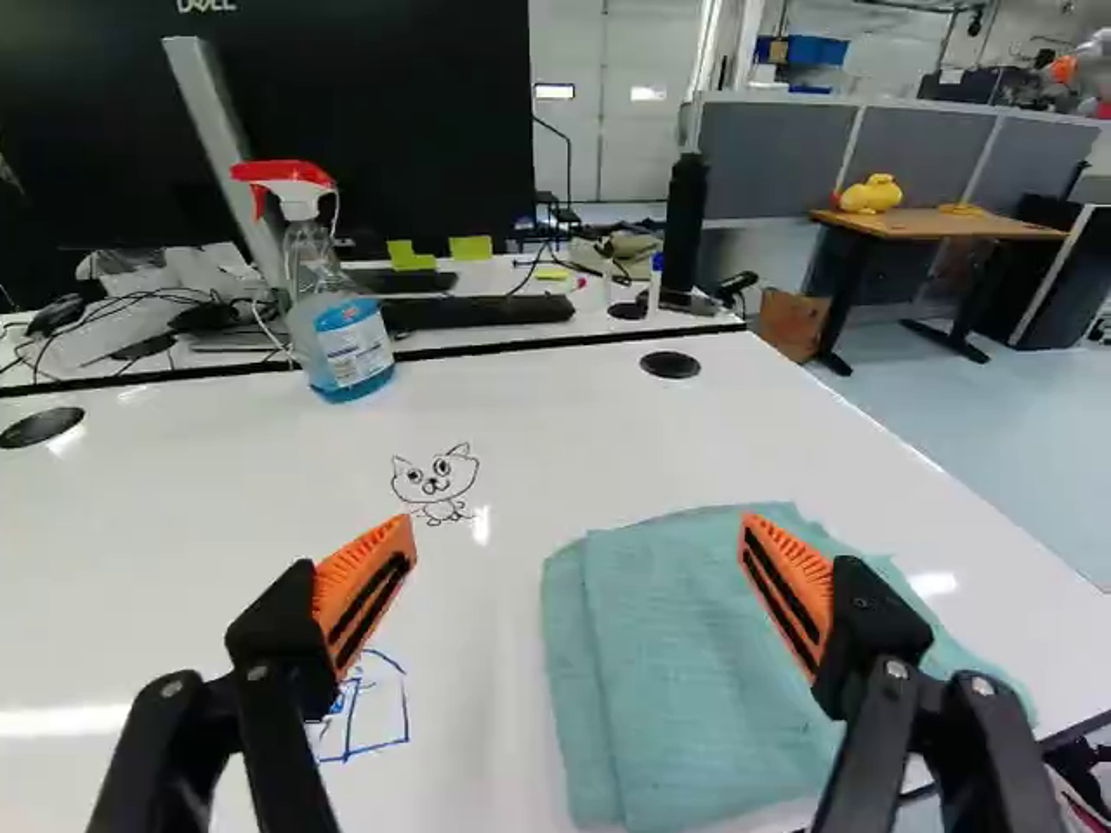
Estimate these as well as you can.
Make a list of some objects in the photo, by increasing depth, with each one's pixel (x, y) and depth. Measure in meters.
1. teal cloth: [679, 703]; 0.236 m
2. spray bottle: [339, 335]; 0.501 m
3. black computer monitor: [419, 111]; 0.578 m
4. black computer mouse: [207, 316]; 0.669 m
5. yellow sticky note: [403, 255]; 0.732 m
6. yellow sticky note: [474, 247]; 0.762 m
7. black cylindrical bottle: [690, 174]; 0.765 m
8. yellow sticky note: [544, 273]; 1.000 m
9. wooden top desk: [901, 223]; 1.963 m
10. yellow rubber duck: [880, 193]; 1.979 m
11. gray cubicle partition: [764, 158]; 2.004 m
12. gray cubicle partition: [933, 155]; 2.077 m

